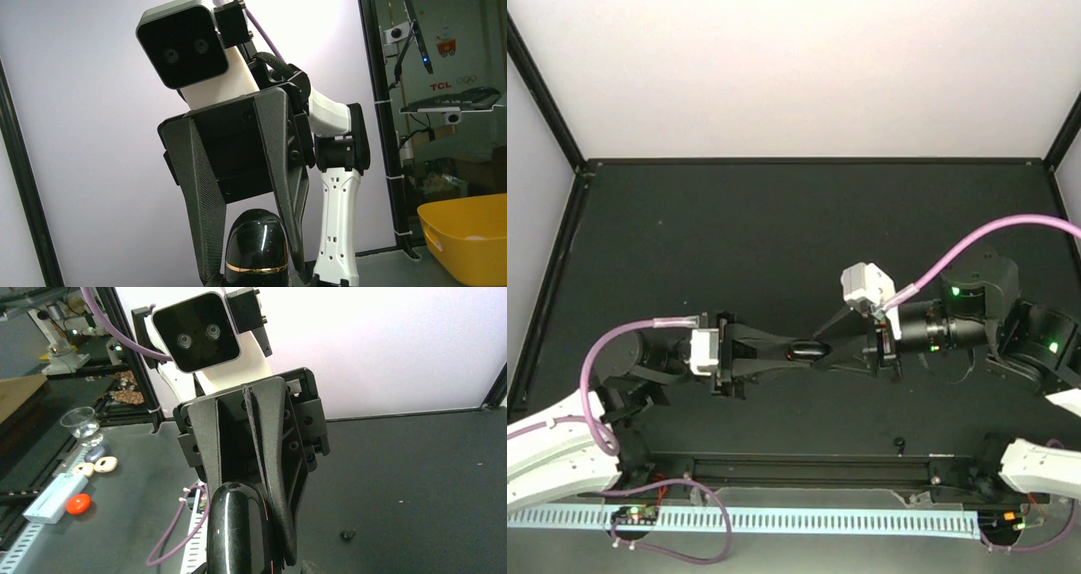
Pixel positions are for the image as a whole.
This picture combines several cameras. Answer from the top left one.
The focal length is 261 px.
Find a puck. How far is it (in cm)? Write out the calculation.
Location: (257, 245)
Endpoints: (226, 247), (286, 247)
Apparent size = 286 - 226 = 60 px
True size ~ 2.0 cm
Depth = focal length * true size / apparent size = 261 * 2.0 / 60 = 8.7 cm
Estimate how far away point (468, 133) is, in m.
2.500
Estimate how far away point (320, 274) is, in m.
0.424
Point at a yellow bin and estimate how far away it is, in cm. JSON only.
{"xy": [466, 239], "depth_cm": 50.8}
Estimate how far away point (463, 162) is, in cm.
260.1
